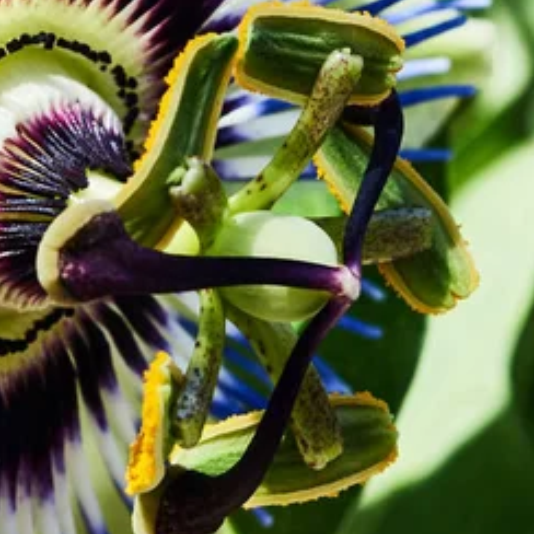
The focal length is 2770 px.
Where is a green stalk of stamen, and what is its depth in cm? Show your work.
Pixel: (303, 134)
Opposite edges: (241, 213), (355, 57)
Apparent span = √((355 - 241)² + (213 - 57)²) = 193 px
True span ≈ 1.2 cm
Depth = focal length × true span / apparent span = 2770 × 1.2 / 193 = 17.2 cm
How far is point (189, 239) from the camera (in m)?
0.17
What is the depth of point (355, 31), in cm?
17.2
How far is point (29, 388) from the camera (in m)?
0.19
